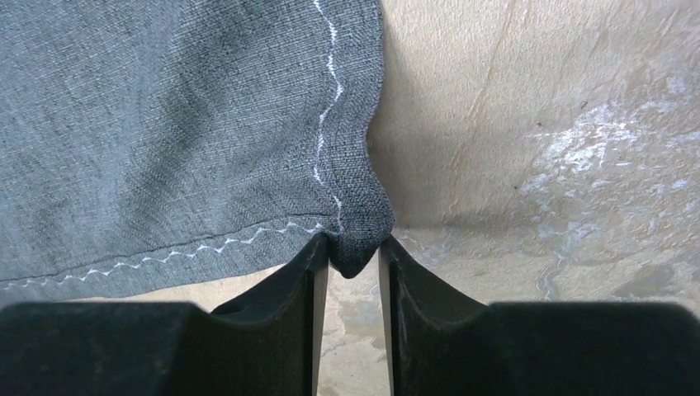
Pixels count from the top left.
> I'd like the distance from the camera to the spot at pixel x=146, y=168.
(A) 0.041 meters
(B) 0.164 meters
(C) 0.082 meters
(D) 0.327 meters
B
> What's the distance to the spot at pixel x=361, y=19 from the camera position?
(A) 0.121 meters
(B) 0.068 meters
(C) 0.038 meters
A
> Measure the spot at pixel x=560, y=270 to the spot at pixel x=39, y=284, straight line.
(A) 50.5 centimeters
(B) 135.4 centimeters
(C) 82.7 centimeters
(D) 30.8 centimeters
D
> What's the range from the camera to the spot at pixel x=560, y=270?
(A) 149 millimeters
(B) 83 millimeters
A
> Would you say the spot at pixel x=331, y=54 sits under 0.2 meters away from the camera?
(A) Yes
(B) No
A
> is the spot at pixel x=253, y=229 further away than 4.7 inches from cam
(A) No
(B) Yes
B
